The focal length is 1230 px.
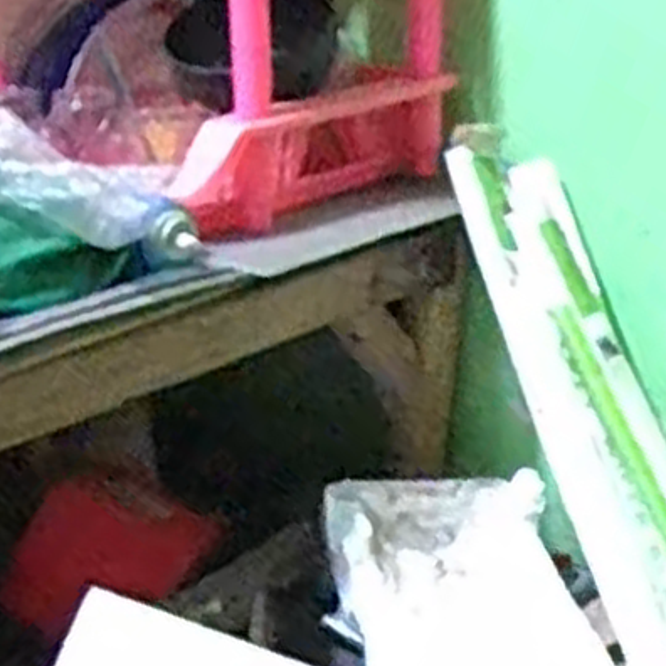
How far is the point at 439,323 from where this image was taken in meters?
1.14

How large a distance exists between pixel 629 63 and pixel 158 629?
1.990ft

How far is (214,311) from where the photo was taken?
2.926ft

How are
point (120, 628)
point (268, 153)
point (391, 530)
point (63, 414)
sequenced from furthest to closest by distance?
point (391, 530), point (268, 153), point (63, 414), point (120, 628)

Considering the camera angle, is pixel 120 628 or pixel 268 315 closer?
pixel 120 628

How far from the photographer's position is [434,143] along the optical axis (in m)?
1.08

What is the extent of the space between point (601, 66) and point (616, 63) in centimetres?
1.3

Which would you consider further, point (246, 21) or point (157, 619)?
point (246, 21)

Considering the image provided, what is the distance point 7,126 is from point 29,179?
6.2 cm

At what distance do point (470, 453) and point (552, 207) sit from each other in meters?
0.38

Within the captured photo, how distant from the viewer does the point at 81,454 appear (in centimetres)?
115.9

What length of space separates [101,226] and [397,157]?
351 mm

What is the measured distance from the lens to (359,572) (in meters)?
0.99

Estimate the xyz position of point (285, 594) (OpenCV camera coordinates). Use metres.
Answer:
(-0.044, 0.240, 1.130)

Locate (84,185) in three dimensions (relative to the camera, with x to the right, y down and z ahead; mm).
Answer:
(-161, -96, 797)

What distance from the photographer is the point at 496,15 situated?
3.476ft

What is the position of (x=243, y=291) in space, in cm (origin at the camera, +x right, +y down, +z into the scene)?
(-6.6, -3.0, 90.1)

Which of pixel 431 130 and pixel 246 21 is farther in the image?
pixel 431 130

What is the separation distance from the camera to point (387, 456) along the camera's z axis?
4.109 feet

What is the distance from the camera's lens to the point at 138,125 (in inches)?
39.60

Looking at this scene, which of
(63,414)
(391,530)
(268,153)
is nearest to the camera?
(63,414)

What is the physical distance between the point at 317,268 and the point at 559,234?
0.691 feet

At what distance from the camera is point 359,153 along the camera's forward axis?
107.6 cm
